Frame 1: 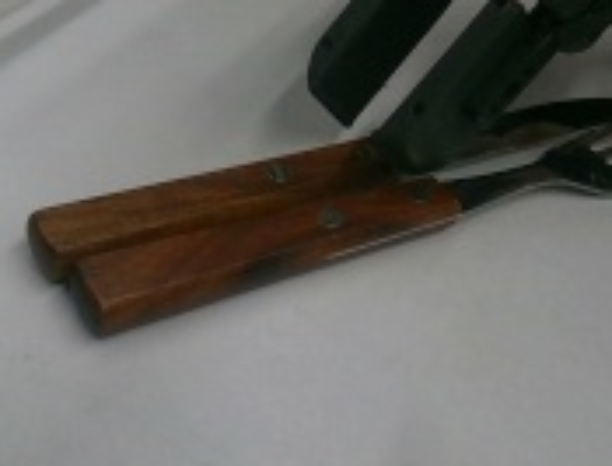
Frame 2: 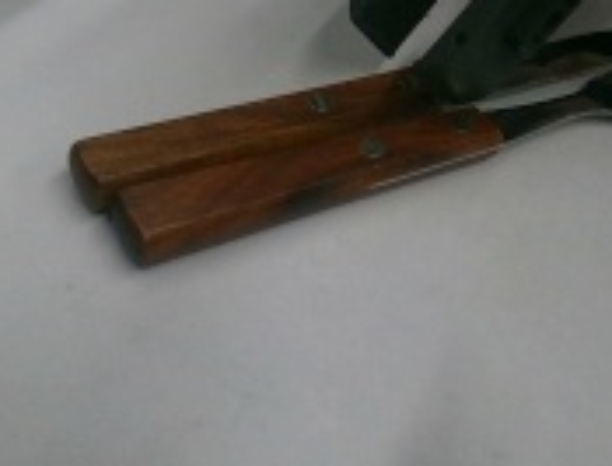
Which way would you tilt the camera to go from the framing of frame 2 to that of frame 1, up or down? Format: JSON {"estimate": "up"}
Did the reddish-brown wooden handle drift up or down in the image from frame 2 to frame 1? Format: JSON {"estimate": "down"}
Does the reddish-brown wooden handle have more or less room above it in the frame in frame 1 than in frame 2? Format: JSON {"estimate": "more"}
